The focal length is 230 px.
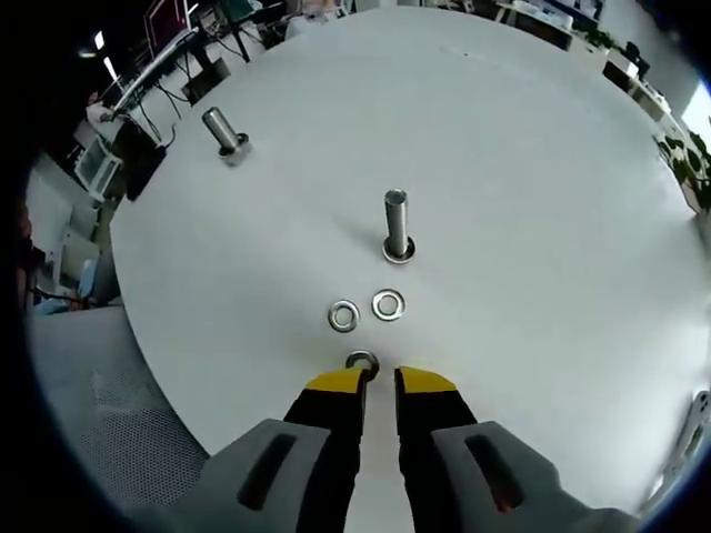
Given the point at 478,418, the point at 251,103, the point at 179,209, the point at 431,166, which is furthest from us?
the point at 251,103

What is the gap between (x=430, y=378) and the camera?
0.287ft

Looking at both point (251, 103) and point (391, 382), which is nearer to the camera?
point (391, 382)

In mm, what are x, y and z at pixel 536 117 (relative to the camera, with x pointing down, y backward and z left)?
(-170, -184, -185)

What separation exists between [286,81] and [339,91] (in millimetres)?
119

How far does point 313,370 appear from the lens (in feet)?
0.421

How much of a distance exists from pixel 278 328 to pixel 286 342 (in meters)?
0.011

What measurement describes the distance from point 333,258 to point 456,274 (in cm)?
7.8

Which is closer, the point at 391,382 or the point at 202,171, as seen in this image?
the point at 391,382

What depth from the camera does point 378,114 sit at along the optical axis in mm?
194

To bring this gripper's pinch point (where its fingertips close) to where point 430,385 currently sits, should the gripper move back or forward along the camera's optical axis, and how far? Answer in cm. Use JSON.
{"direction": "back", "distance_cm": 4.7}

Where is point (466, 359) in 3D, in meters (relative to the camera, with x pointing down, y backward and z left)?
(0.056, -0.122, -0.052)

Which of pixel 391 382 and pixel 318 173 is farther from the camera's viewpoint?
pixel 318 173

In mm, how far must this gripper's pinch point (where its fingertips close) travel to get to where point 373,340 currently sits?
17

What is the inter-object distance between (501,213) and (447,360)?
10.7 centimetres

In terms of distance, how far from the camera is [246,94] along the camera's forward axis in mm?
257

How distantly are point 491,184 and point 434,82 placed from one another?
6.48 inches

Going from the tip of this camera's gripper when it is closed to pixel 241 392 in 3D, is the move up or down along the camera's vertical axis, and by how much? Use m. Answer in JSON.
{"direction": "down", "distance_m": 0.034}

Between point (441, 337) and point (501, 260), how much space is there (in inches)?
2.51

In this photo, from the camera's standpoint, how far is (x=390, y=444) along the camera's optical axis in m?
0.109

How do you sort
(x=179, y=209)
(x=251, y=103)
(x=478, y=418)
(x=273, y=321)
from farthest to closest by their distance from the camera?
(x=251, y=103), (x=179, y=209), (x=273, y=321), (x=478, y=418)

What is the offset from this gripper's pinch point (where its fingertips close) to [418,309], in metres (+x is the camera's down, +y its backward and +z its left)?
(-0.029, -0.007, -0.013)

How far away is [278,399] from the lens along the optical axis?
0.123 metres

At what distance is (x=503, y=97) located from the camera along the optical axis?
19.8cm

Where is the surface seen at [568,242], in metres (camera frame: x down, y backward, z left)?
(-0.017, -0.136, -0.149)

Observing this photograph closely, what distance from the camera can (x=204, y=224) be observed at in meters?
0.174

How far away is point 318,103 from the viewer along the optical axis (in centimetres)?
21.2
